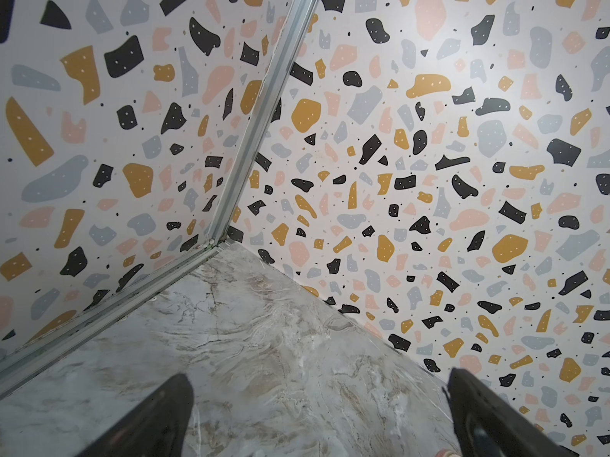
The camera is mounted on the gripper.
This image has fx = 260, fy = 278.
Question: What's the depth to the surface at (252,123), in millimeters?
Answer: 561mm.

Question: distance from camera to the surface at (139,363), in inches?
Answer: 13.5in.

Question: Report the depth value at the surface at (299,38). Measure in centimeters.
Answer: 50.8cm.

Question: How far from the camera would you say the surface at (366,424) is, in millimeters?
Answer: 415mm.

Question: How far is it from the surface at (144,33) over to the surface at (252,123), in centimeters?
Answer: 27.4cm.

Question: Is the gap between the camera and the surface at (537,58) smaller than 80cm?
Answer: Yes.

